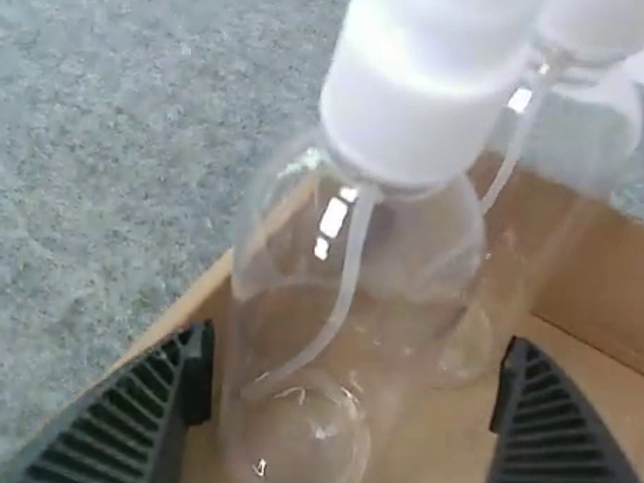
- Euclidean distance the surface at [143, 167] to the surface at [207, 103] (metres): 0.04
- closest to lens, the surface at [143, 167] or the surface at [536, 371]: surface at [536, 371]
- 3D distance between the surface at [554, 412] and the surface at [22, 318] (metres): 0.15
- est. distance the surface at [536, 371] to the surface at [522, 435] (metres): 0.02
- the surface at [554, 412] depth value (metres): 0.10
